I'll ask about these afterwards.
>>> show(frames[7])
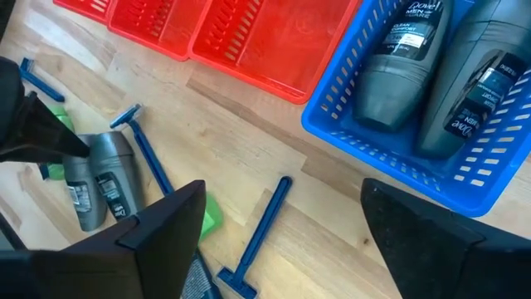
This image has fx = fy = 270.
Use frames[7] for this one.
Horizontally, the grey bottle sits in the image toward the left.
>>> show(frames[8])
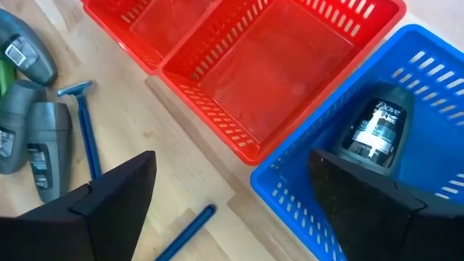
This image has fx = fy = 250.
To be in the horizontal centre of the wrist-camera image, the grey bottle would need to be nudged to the right.
